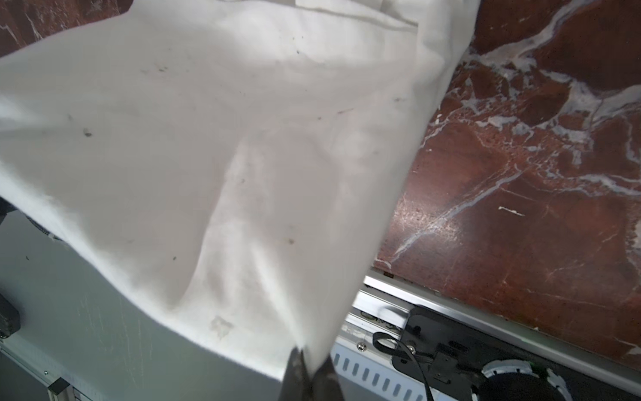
Q: Which has more distance from the camera: the spot at column 634, row 30 or the spot at column 389, row 241?
A: The spot at column 389, row 241 is further away.
Q: what depth is the spot at column 316, row 16 at
Answer in inches. Roughly is fine.
A: Its depth is about 8 inches.
Q: So how far away from us is the spot at column 235, row 9 in this picture (inches)? Roughly is fine.
A: Close to 8 inches.
Q: What's the distance to the spot at column 596, row 78 from the camera position (inches)? Roughly is fine.
A: Around 7 inches.
Q: Please give distance of the spot at column 235, row 9 from the spot at column 381, row 302. Answer in inches. Roughly is fine.
A: Just about 11 inches.
Q: I need to know which of the spot at column 381, row 302 and the spot at column 634, row 53 is farther from the camera.
A: Farther: the spot at column 381, row 302
Q: Measure the spot at column 596, row 78 to the spot at column 316, row 16, straight line. Answer in inches. Roughly is fine.
A: Roughly 7 inches.
Q: If you stretched a string from the spot at column 634, row 53 straight to the spot at column 389, row 241, how long would it be (inches)? Roughly is fine.
A: Around 8 inches, point to point.
